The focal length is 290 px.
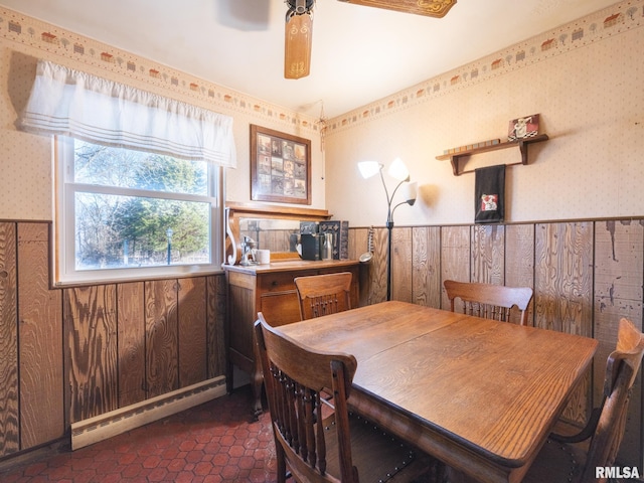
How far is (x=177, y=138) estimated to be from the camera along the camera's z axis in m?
2.08

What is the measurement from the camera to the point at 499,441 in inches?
24.9

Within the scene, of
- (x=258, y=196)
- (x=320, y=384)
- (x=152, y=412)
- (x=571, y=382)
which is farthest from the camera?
(x=258, y=196)

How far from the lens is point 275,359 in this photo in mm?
864

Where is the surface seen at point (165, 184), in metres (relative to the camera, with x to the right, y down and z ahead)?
(-1.14, -0.41, 2.13)

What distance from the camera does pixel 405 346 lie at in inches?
46.3

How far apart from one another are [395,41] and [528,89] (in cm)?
87

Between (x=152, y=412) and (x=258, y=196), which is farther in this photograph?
(x=258, y=196)

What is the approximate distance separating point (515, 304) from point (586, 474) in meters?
0.94

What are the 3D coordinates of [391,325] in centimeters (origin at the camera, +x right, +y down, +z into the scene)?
(34, 41, 145)

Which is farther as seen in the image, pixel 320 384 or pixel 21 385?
pixel 21 385

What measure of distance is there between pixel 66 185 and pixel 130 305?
2.68 feet

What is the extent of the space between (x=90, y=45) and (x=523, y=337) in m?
2.83

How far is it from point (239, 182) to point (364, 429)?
6.51 feet

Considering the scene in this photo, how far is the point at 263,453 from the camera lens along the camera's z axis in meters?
1.67

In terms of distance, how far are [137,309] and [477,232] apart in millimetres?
2344

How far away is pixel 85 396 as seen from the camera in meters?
1.77

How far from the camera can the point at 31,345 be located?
1.62 metres

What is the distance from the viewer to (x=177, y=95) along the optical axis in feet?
7.00

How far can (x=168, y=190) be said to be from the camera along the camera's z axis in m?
2.14

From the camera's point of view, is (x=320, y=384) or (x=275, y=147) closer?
(x=320, y=384)

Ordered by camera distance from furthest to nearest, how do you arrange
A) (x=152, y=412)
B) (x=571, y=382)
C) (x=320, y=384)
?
(x=152, y=412), (x=571, y=382), (x=320, y=384)

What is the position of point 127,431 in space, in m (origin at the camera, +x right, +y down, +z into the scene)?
(-1.24, 1.21, 1.87)
